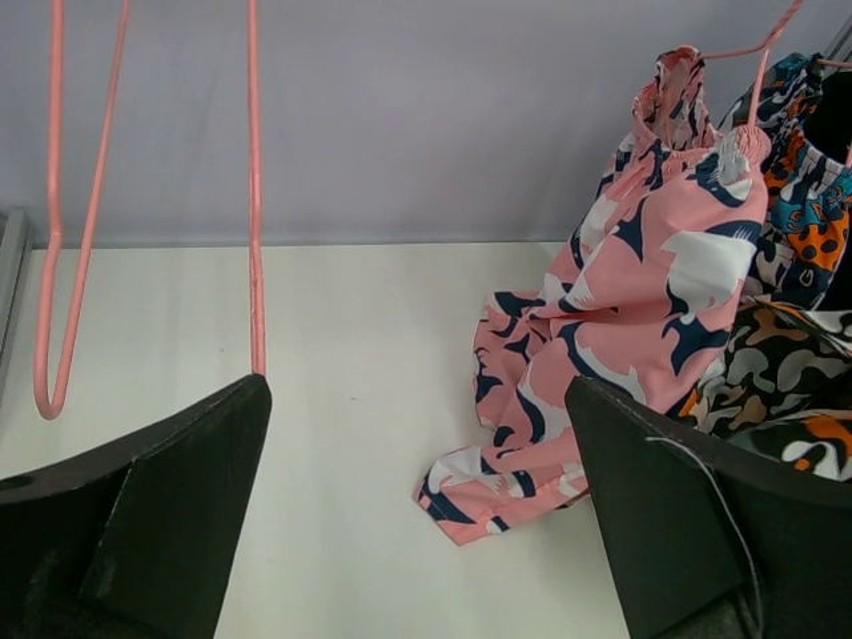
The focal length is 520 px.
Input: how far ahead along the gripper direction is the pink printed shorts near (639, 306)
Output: ~7.4in
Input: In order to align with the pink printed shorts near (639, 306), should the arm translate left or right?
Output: right
